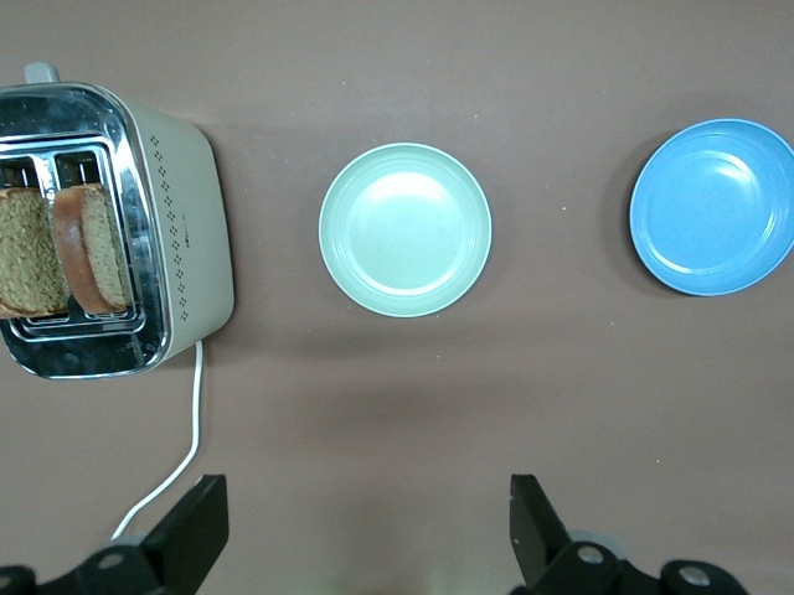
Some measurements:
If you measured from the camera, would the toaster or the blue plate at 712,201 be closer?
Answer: The toaster is closest.
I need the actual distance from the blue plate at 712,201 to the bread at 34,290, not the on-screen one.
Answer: I'd say 0.703 meters.
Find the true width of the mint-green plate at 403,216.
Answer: 0.198 meters, roughly.
